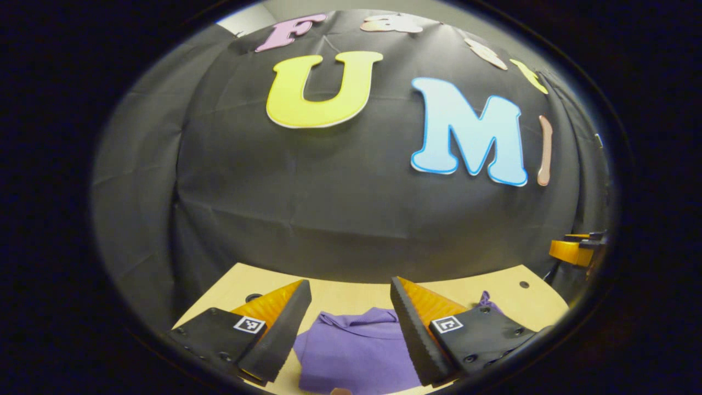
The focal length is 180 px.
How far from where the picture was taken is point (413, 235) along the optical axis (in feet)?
1.437

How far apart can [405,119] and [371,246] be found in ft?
1.286

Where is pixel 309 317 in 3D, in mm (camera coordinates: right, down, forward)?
(-98, 310, 315)

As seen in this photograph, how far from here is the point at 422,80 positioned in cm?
36.2

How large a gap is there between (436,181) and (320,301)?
45.9 cm

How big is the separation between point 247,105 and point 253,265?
63.4 centimetres

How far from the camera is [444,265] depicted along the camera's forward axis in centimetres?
45.9

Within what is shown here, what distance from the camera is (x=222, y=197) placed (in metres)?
0.490

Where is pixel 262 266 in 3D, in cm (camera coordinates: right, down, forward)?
(-30.5, 25.4, 50.7)

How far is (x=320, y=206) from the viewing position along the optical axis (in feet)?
1.470

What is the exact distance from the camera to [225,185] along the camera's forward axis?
18.98 inches

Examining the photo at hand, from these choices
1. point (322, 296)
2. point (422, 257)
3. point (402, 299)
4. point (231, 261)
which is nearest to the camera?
point (402, 299)

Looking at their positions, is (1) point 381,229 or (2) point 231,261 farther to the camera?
(2) point 231,261

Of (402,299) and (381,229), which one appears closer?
(402,299)

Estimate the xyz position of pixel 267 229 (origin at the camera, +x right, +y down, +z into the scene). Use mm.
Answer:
(-251, 96, 478)

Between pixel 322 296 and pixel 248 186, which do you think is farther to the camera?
pixel 248 186

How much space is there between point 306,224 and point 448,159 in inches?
16.73

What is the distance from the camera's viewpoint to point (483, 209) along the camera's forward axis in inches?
15.93

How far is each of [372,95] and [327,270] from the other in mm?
585

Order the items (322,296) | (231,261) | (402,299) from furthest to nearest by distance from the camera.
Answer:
(231,261)
(322,296)
(402,299)

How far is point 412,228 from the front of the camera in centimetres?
43.4

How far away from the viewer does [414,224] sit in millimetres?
431

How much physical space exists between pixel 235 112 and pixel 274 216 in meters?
0.452
